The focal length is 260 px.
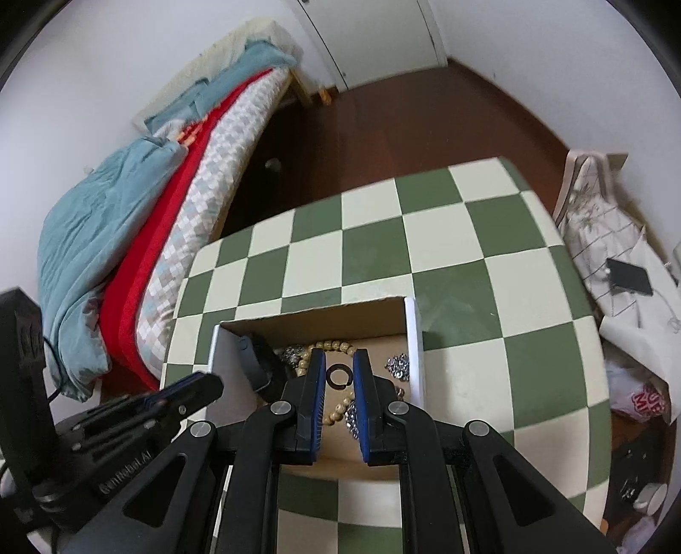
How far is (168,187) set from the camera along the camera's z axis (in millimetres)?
617

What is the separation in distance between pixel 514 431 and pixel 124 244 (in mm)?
824

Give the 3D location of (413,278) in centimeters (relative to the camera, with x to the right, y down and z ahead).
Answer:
(7.2, -1.1, 24.7)

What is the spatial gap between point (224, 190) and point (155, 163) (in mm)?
300

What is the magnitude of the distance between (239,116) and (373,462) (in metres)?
1.11

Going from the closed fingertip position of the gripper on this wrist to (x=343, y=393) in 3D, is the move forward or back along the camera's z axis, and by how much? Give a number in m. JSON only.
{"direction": "forward", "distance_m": 0.093}

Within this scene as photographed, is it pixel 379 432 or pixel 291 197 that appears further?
pixel 291 197

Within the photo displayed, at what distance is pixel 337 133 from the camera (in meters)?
1.29

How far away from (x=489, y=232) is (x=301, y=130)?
1.67 meters

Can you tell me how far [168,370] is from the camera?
334mm

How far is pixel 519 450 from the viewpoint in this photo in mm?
139

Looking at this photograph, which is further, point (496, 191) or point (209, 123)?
point (209, 123)

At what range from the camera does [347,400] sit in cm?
21.2

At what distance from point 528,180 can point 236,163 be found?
0.99 m

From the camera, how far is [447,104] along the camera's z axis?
1.08m

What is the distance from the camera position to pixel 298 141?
4.667 ft

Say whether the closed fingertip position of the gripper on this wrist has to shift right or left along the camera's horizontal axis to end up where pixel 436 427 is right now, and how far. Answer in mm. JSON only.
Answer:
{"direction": "right", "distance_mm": 29}

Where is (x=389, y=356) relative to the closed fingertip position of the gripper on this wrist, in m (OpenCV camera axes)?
(0.043, 0.022, 0.092)

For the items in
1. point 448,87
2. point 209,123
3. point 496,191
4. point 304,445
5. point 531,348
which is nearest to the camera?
point 304,445

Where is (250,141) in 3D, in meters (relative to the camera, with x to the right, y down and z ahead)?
(-0.304, -0.512, 0.766)

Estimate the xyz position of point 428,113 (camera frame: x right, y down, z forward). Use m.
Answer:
(0.469, -0.923, 1.089)

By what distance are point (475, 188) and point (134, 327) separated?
590 millimetres

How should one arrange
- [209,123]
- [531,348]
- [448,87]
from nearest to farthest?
[531,348], [209,123], [448,87]

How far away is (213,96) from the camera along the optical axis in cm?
121.1

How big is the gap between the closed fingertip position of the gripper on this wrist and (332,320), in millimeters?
76

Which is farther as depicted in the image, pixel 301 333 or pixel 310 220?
pixel 310 220

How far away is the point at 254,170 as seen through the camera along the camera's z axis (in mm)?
1457
